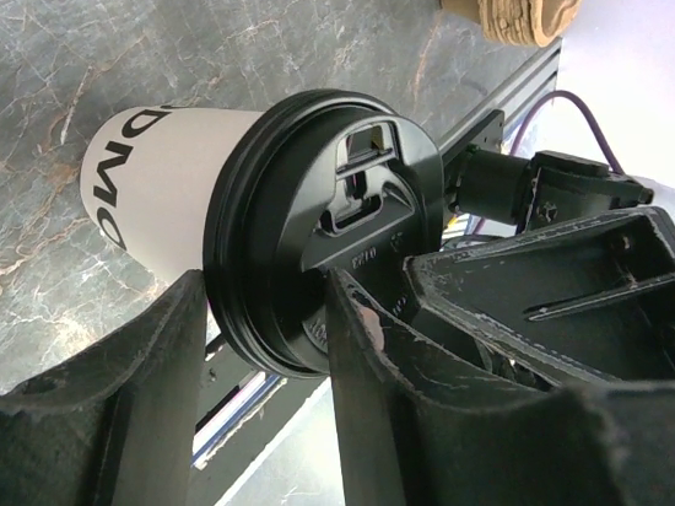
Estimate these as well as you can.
Prompt: Does nudging the takeout coffee near <160, 182> on its left side, as the camera sees it, move it farther or closer, relative to the lid near <319, 237>?
Response: Closer.

Prompt: If the robot kept only the left half of the image, would the takeout coffee near <160, 182> still be visible?
Response: Yes.

